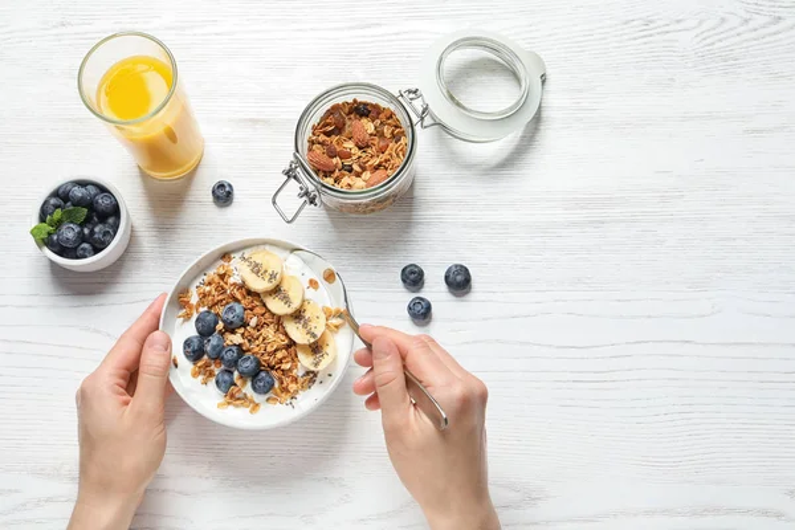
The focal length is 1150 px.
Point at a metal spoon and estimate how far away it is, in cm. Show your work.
Pixel: (410, 376)
Edge pixels: (302, 249), (445, 428)
Span in the image = √((445 − 302)² + (428 − 249)²) = 229 px
Actual span ≈ 15.6 cm
Depth = focal length × actual span / span in the image = 1150 × 15.6 / 229 = 78.3 cm
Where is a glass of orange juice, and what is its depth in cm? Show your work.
Pixel: (142, 102)
Edge pixels: (104, 39), (187, 172)
Span in the image = √((187 − 104)² + (172 − 39)²) = 157 px
Actual span ≈ 11.7 cm
Depth = focal length × actual span / span in the image = 1150 × 11.7 / 157 = 85.7 cm
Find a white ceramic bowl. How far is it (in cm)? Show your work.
Pixel: (210, 391)
Edge pixels: (241, 428), (266, 239)
Span in the image = √((266 − 241)² + (428 − 239)²) = 191 px
Actual span ≈ 14.0 cm
Depth = focal length × actual span / span in the image = 1150 × 14.0 / 191 = 84.3 cm
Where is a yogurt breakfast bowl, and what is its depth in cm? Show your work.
Pixel: (256, 337)
Edge pixels: (207, 253), (302, 416)
Span in the image = √((302 − 207)² + (416 − 253)²) = 189 px
Actual span ≈ 13.8 cm
Depth = focal length × actual span / span in the image = 1150 × 13.8 / 189 = 84.0 cm
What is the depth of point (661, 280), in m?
0.893
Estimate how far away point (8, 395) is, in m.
0.882
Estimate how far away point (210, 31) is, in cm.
92.1
